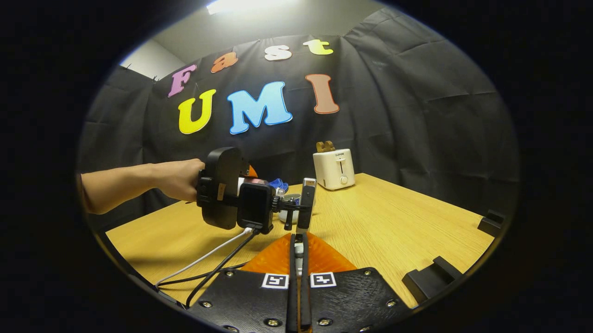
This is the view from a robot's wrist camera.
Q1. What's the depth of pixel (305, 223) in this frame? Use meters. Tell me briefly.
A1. From where the picture was taken, pixel (305, 223) is about 0.186 m away.

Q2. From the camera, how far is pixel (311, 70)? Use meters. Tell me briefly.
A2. The depth of pixel (311, 70) is 0.720 m.

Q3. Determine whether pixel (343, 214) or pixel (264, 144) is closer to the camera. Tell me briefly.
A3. Of pixel (343, 214) and pixel (264, 144), nearest the camera position is pixel (343, 214).

